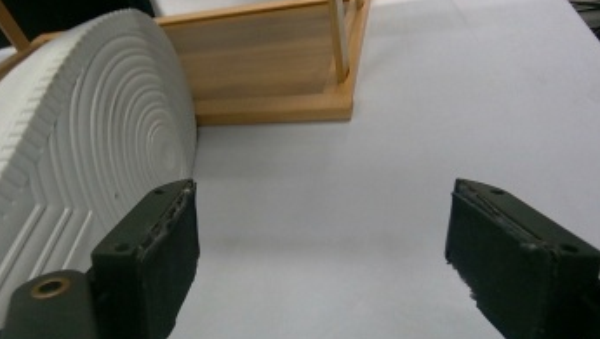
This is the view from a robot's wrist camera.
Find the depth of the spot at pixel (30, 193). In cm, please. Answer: Approx. 12.4 centimetres.
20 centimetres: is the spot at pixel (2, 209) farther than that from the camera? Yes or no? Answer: No.
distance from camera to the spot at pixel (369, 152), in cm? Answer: Approx. 23.3 centimetres.
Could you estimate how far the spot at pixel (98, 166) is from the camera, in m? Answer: Approx. 0.154 metres.
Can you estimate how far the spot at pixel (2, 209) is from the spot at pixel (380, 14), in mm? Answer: Approx. 350 millimetres.
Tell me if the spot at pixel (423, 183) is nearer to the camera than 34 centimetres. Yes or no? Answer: Yes.
